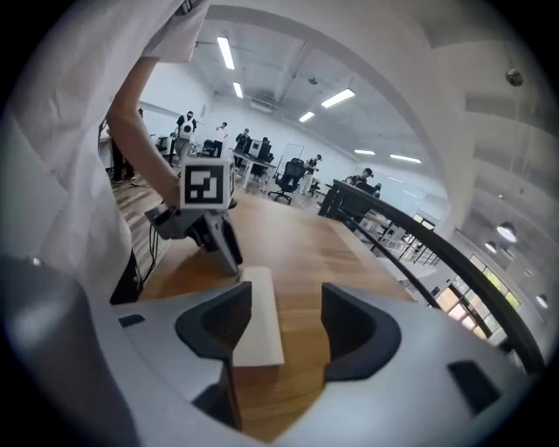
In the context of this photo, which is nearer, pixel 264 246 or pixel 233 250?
pixel 233 250

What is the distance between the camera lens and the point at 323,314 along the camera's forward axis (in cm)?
9.1

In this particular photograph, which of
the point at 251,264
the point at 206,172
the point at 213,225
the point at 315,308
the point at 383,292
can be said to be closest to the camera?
the point at 206,172

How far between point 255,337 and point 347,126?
611.0 cm

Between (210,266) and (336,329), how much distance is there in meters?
0.240

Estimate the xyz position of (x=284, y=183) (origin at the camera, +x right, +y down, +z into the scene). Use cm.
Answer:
(6.7, -91.5, 307.9)

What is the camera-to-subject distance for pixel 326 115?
161.14 inches

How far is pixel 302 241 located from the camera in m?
0.458

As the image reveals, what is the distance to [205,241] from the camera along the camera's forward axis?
19.2 cm

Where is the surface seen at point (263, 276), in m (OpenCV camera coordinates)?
(-0.034, 0.101, 0.235)

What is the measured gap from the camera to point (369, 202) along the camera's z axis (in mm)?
791

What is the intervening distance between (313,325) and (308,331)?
1.6 centimetres

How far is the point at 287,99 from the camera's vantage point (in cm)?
404.5

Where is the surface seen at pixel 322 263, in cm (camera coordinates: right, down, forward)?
(12.5, 12.5, 38.0)

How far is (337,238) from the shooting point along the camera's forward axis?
23.11 inches

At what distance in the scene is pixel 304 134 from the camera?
5.257m

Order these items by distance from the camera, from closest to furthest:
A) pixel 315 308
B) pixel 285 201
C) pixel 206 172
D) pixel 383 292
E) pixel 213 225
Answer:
pixel 206 172 → pixel 213 225 → pixel 315 308 → pixel 383 292 → pixel 285 201

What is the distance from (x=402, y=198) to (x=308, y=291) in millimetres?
5209

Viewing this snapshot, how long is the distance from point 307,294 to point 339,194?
111.4 cm

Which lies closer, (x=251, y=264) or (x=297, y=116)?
(x=251, y=264)

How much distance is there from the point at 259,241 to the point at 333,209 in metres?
1.047

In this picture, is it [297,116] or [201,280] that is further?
[297,116]

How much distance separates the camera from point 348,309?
6.4cm
